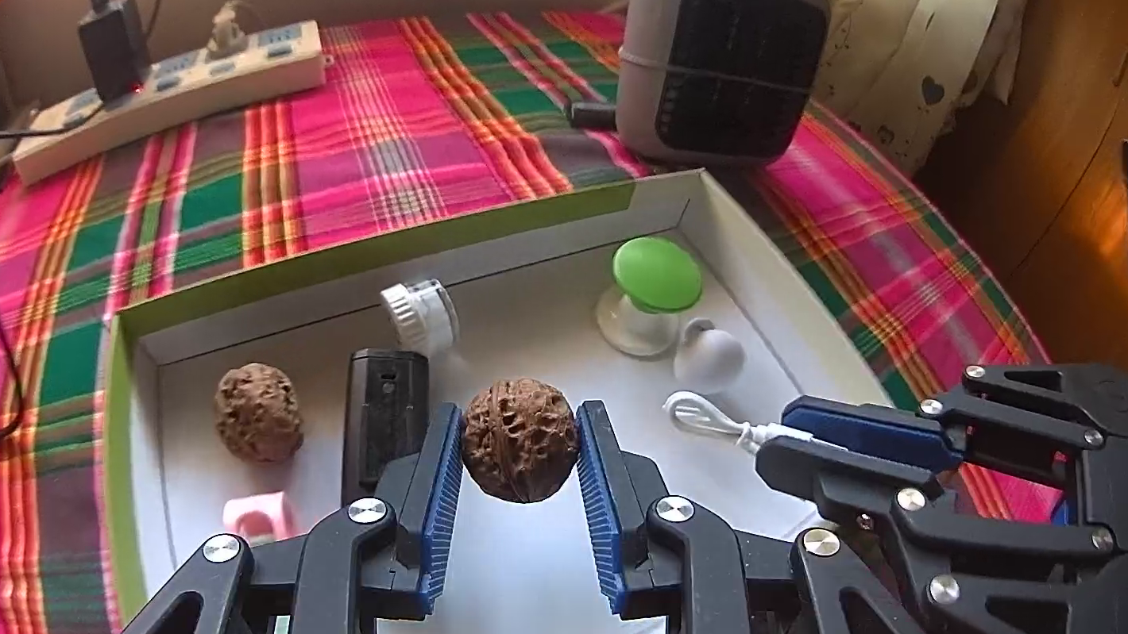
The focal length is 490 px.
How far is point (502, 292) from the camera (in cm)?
18.9
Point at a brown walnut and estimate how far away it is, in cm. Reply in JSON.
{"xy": [518, 447], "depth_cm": 10.5}
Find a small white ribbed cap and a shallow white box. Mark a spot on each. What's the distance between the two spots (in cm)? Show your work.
Small white ribbed cap: at (419, 313), depth: about 14.7 cm
Shallow white box: at (724, 221), depth: about 19.4 cm
Gap in the image plane: about 12.4 cm
Depth gap = 19.4 - 14.7 = 4.7 cm
Straight-line distance = sqrt(gap in the image plane^2 + depth gap^2) = sqrt(12.4^2 + 4.7^2) = 13.3 cm
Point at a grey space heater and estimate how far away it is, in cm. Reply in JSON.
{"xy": [724, 63], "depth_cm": 21.1}
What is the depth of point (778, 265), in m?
0.17
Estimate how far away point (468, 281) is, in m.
0.19
